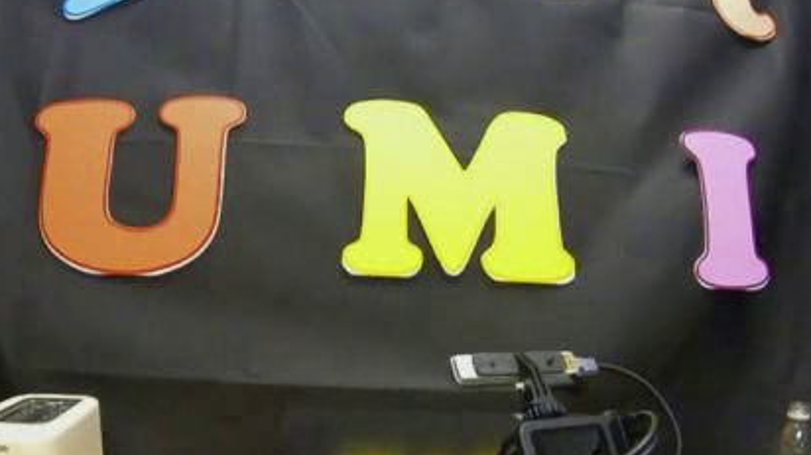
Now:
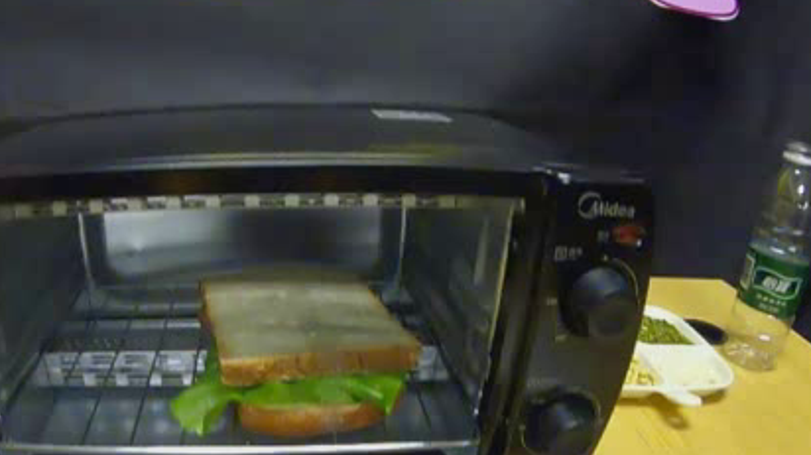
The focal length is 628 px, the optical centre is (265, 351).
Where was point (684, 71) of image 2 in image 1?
[723, 335]
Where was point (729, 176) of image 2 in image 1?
[750, 425]
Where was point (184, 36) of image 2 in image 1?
[354, 324]
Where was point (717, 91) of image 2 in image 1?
[748, 348]
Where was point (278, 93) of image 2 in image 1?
[425, 375]
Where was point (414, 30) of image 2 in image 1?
[525, 326]
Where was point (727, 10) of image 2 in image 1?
[759, 280]
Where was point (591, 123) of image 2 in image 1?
[650, 390]
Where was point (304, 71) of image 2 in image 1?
[445, 359]
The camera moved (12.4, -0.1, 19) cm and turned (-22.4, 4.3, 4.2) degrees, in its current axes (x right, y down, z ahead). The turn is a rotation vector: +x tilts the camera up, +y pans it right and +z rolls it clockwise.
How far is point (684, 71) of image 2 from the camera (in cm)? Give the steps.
Same point in image 1: (723, 335)
Lens distortion: too large to triangulate
Depth ≈ 52.7 cm
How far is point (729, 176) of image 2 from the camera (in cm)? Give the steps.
Same point in image 1: (750, 425)
Lens distortion: too large to triangulate
Depth ≈ 57.9 cm
